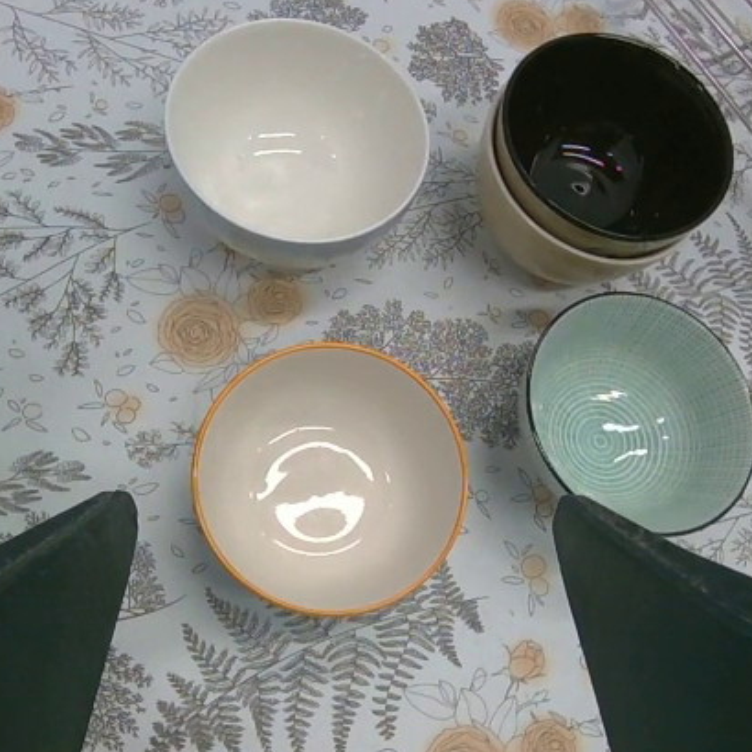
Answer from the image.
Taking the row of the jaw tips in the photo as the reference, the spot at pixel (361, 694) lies below it.
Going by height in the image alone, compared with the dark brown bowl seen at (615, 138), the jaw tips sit lower.
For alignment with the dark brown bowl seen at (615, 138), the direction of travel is right.
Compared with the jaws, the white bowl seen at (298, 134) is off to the left.
